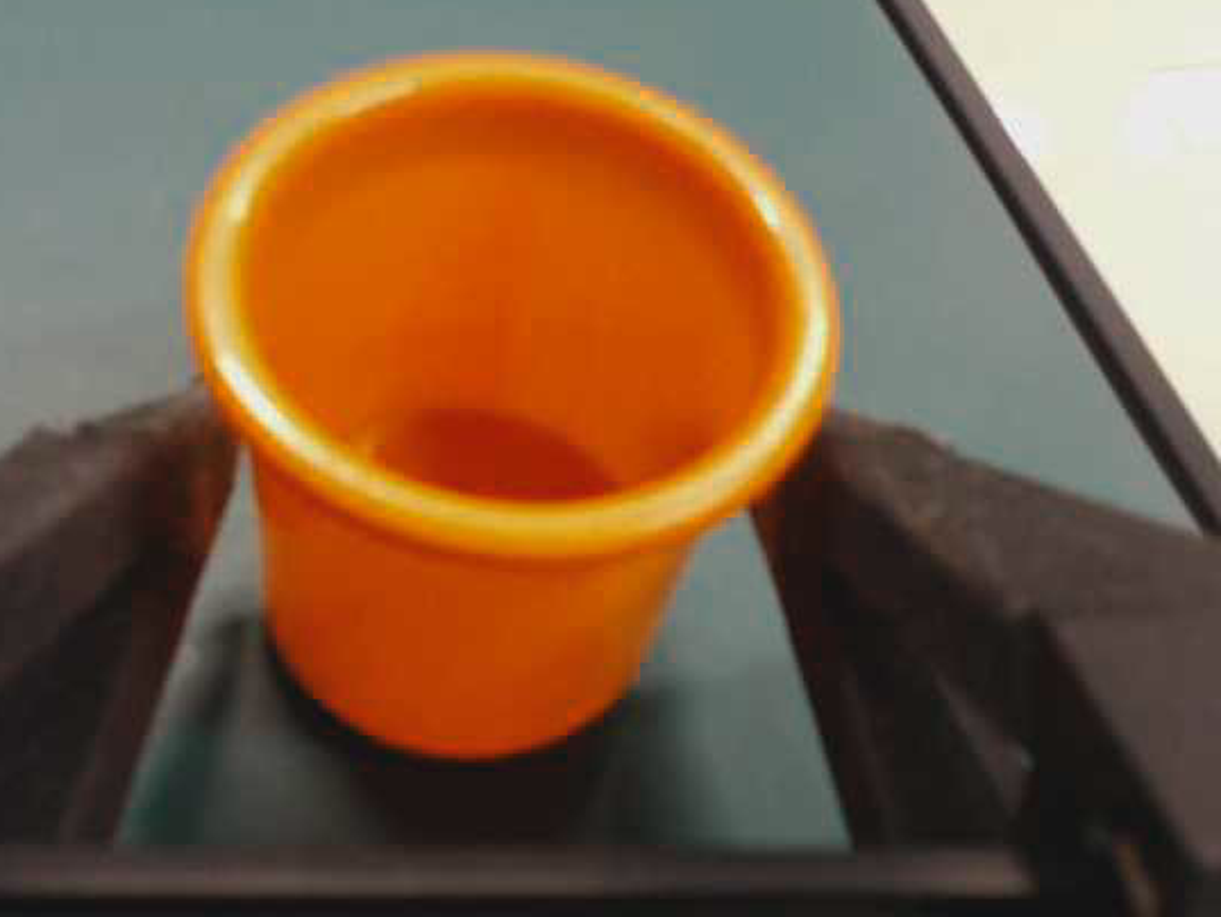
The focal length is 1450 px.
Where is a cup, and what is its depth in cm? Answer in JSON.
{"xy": [507, 398], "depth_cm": 18.3}
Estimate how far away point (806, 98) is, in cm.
24.5
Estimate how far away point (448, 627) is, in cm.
13.3
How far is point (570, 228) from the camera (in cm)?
16.1
